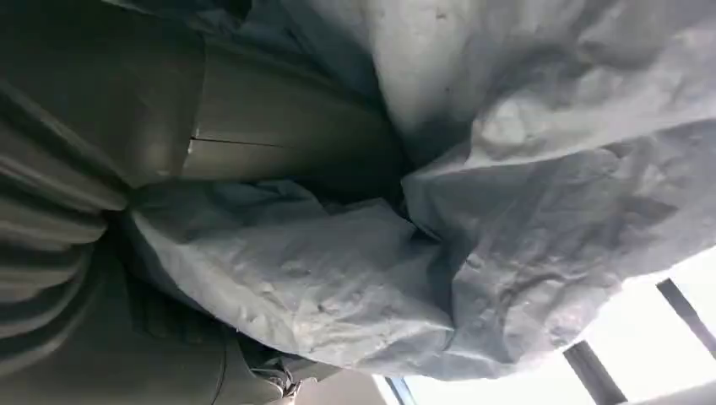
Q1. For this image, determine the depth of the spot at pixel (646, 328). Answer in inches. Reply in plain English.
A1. The range from the camera to the spot at pixel (646, 328) is 75.4 in.

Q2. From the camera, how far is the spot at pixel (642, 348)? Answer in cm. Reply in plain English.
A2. Along the camera's viewing axis, the spot at pixel (642, 348) is 191.3 cm out.

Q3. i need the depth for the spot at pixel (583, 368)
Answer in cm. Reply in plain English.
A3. The camera sees the spot at pixel (583, 368) at a depth of 200.8 cm.

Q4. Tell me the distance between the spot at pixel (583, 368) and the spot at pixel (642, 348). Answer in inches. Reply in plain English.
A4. Measured in 3D, the distance from the spot at pixel (583, 368) to the spot at pixel (642, 348) is 12.1 in.

